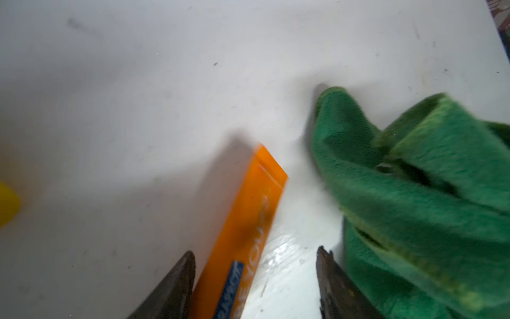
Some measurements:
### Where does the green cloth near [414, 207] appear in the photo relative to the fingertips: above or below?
above

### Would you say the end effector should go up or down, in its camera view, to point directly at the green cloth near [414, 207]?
up

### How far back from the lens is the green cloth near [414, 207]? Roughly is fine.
about 85mm

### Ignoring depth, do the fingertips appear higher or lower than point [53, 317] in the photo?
higher

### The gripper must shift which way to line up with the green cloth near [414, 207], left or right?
right

